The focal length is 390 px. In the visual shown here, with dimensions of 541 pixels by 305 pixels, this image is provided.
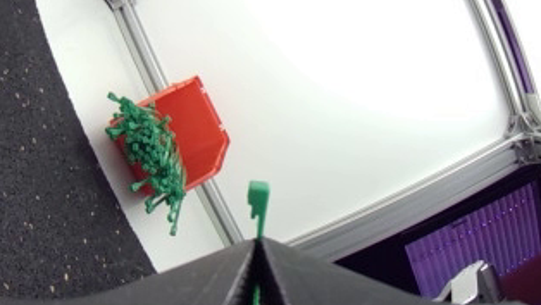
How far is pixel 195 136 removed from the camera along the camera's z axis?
713 millimetres

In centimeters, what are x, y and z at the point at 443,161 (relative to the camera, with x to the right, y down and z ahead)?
(40.5, 2.2, 85.3)

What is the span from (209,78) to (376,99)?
36.9 cm

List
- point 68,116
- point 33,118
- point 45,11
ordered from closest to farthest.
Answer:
point 33,118
point 68,116
point 45,11

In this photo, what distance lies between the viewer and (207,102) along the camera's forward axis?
73.0 centimetres

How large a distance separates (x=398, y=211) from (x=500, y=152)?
289mm

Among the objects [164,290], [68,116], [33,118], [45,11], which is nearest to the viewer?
[164,290]

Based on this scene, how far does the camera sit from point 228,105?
84.4cm

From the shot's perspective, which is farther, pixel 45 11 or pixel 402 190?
pixel 402 190

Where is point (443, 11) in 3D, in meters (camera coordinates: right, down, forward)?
(0.397, -0.319, 0.789)

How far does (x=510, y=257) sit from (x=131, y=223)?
10.224 ft

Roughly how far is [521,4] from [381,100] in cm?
38.5

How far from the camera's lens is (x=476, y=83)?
0.818 meters

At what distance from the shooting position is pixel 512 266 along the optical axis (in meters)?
2.656

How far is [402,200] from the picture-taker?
2.736ft

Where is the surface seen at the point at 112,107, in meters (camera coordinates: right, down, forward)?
(-0.256, -0.072, 0.596)

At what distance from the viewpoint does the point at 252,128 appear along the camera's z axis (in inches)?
33.53

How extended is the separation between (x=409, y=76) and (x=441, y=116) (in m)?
0.121

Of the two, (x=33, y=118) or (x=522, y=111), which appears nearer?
(x=33, y=118)

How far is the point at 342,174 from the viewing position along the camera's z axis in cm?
86.4

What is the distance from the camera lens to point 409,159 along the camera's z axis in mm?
854

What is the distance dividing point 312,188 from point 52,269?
64.1 cm

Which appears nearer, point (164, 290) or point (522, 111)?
point (164, 290)
